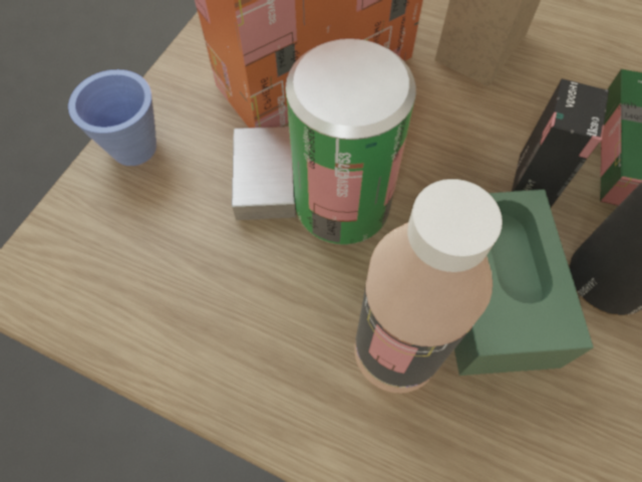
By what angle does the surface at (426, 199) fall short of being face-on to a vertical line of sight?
Around 0°.
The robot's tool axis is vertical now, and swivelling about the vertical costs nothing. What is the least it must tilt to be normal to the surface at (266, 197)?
Around 0°.
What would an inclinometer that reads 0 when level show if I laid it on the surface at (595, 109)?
Around 0°.
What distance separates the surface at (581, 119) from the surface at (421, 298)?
Around 18.2 cm.
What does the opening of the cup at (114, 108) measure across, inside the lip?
Around 4.6 cm.
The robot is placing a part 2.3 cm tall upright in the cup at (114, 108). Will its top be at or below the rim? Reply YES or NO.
YES.
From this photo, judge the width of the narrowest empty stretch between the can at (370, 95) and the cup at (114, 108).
Around 10.3 cm.
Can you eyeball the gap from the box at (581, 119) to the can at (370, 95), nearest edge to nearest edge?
Around 8.6 cm.
